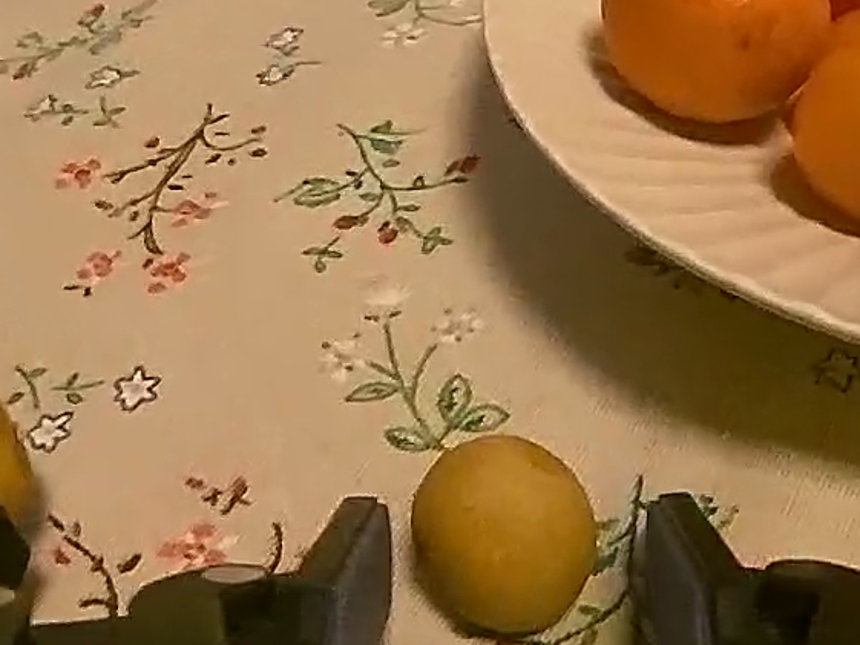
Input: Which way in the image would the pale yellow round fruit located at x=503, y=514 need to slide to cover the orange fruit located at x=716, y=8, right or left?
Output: right
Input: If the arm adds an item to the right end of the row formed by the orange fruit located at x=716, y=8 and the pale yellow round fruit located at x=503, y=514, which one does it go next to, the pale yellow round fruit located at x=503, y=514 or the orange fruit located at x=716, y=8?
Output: the orange fruit
